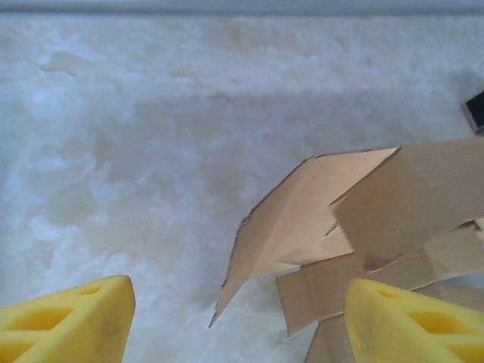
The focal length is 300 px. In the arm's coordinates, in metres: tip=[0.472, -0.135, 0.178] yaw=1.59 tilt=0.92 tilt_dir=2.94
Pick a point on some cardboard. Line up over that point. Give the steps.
Cardboard: pixel (330, 347)
Spot straight below the gripper: (181, 308)
Offset right in the image ≈ 0.128 m
Offset up in the image ≈ -0.029 m
Image right, in the arm's axes = (cos(yaw), sin(yaw)) = (cos(1.59), sin(1.59)) = (-0.019, 1.000)
Image up, in the arm's axes = (-sin(yaw), cos(yaw)) = (-1.000, -0.019)
Move = offset right × image right + offset up × image up = 0.128 × (-0.019, 1.000) + (-0.029) × (-1.000, -0.019) = (0.027, 0.129) m
New position = tip + move = (0.472, -0.135) + (0.027, 0.129) = (0.499, -0.006) m
Distance to move = √(0.027² + 0.129²) = 0.132 m
Lined up to begin with (within 0.02 m)? 0.132 ≥ 0.02, so no
